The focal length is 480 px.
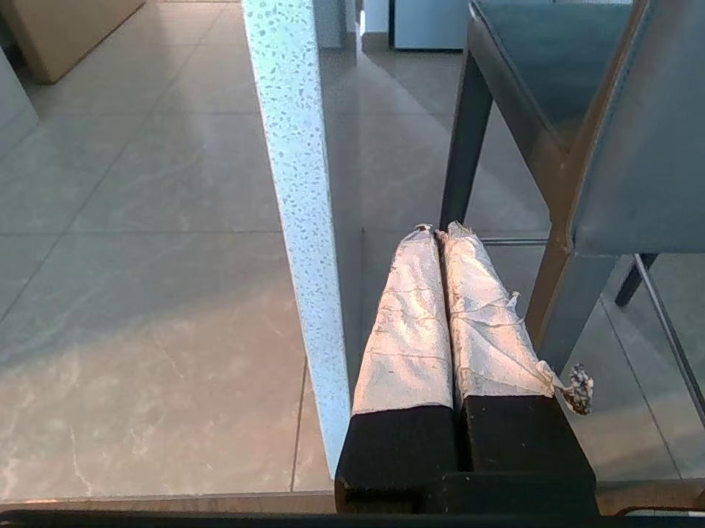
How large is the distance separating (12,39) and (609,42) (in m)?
1.941

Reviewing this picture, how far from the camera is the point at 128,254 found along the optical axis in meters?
1.105

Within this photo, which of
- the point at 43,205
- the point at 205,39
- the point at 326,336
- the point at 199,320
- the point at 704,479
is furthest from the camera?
the point at 205,39

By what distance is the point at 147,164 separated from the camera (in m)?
1.367

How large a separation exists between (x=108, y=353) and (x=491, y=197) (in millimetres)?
923

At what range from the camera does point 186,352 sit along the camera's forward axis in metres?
0.904

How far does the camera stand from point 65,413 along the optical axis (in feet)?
2.703

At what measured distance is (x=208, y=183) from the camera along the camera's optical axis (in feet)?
4.244

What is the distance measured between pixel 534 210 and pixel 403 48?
1.075 metres

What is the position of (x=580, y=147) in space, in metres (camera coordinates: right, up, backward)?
(0.139, 0.071, -0.279)

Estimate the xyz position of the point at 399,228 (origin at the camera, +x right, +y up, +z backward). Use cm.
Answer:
(11.6, 8.4, -113.4)

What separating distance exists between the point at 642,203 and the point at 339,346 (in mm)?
305

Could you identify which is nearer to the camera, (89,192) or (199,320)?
(199,320)

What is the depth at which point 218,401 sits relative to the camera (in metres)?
0.825

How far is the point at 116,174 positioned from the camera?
4.400 feet

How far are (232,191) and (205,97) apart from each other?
1.874 ft

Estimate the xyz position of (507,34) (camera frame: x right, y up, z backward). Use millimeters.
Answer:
(163, 240, -486)

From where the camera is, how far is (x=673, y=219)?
0.277 m

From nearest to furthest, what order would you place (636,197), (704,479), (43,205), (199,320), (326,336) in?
1. (636,197)
2. (326,336)
3. (704,479)
4. (199,320)
5. (43,205)

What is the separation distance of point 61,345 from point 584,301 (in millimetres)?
928

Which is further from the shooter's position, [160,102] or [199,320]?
[160,102]

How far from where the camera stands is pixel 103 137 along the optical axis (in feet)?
4.879

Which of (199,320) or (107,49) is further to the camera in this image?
(107,49)
